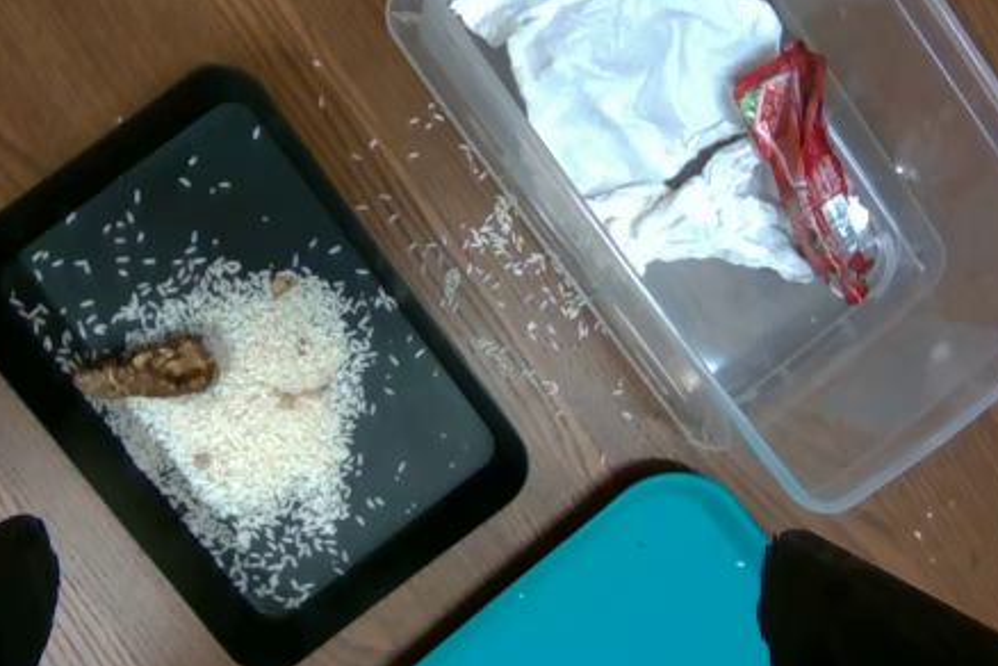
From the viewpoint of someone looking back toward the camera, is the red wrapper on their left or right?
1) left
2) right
1
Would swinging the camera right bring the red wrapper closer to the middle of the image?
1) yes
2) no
1
